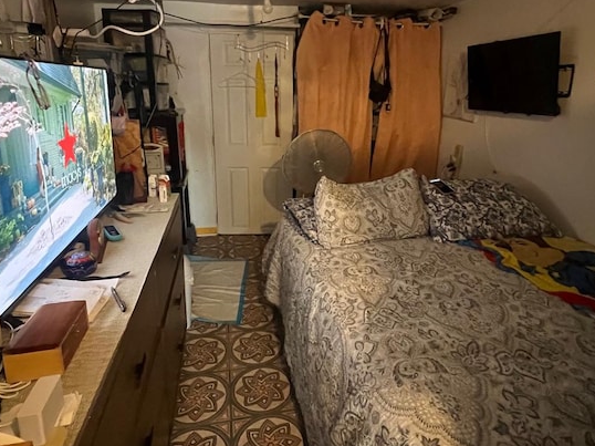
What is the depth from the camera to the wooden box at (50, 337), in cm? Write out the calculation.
Edge pixels: (84, 301), (8, 382)
True size parallel to the image plane ~ 22.4 cm
Size in the image = sqrt((84 - 8)**2 + (382 - 301)**2) = 111 px
Focal length ~ 380 px
Depth = focal length * true size / size in the image = 380 * 22.4 / 111 = 76.7 cm
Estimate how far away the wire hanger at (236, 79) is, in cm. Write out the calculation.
Edge pixels: (218, 82), (254, 82)
True size parallel to the image plane ~ 31.8 cm
Size in the image = 254 - 218 = 36 px
Depth = focal length * true size / size in the image = 380 * 31.8 / 36 = 335.7 cm
